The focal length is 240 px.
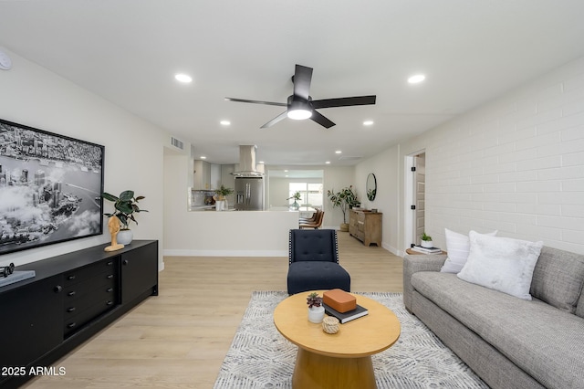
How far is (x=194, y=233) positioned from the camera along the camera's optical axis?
5.18m

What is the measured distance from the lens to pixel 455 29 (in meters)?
1.64

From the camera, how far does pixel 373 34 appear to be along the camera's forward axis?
1.69 metres

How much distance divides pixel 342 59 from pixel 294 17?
0.63 meters

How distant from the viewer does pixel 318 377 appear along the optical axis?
142cm

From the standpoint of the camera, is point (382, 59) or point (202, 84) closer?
point (382, 59)

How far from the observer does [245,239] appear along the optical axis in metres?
5.19

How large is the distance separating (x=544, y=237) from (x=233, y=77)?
3310 mm

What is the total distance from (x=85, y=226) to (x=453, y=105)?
450 centimetres

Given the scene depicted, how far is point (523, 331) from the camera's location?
146 cm

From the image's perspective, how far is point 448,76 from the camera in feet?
7.46

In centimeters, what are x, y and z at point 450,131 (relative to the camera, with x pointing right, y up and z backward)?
(234, 94, -355)

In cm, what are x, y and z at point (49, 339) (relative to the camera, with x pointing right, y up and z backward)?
(-181, -108, -180)

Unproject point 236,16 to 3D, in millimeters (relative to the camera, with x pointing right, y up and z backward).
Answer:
(-353, 1136, -1539)

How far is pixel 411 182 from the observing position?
4844mm

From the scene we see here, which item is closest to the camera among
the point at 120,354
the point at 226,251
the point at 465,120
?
the point at 120,354

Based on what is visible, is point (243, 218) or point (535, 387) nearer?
point (535, 387)

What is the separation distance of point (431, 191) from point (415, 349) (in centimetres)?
271

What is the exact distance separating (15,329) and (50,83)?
6.83 ft

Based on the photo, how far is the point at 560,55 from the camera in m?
1.94

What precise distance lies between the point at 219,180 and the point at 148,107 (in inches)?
241

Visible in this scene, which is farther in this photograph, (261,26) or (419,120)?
(419,120)

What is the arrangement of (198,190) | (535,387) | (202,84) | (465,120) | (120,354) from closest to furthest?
(535,387) < (120,354) < (202,84) < (465,120) < (198,190)
